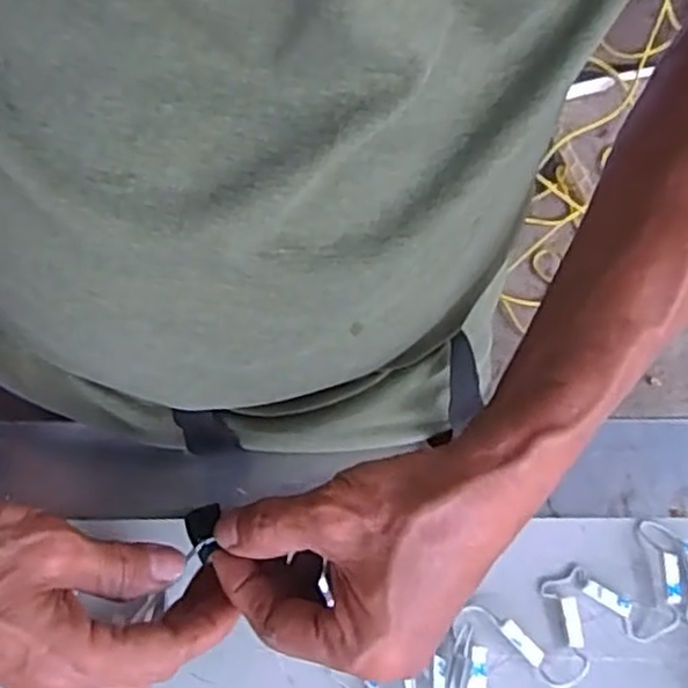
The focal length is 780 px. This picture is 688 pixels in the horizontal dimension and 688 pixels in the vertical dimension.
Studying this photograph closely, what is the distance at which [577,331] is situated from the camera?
1.019 feet

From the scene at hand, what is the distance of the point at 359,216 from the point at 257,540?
137mm

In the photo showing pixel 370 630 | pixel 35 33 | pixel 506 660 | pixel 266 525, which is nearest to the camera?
pixel 35 33

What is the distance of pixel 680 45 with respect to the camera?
359mm

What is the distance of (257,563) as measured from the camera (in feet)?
1.085

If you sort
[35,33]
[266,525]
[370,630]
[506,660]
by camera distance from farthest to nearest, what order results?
[506,660] → [266,525] → [370,630] → [35,33]

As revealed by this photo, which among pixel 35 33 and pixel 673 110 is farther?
pixel 673 110

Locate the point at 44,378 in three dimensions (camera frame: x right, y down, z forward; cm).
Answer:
(-14.8, 1.7, 37.2)

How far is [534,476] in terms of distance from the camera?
29.4cm

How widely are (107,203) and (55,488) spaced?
0.250m

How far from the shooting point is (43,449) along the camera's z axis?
45.3cm

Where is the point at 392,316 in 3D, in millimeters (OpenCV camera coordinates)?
(18, -10, 307)

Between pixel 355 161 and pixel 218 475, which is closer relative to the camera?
pixel 355 161

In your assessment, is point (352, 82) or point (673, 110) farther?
point (673, 110)

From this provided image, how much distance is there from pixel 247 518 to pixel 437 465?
3.23 inches

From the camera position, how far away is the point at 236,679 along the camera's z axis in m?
0.399

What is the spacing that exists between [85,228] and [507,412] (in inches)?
6.68

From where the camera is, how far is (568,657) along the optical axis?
1.392 feet

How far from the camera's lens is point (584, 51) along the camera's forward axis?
268mm

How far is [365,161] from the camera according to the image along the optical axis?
0.268m

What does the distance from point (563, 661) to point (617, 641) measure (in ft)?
0.114

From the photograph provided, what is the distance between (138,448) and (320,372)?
198 mm

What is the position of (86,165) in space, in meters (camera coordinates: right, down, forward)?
(-0.085, -0.059, 0.253)
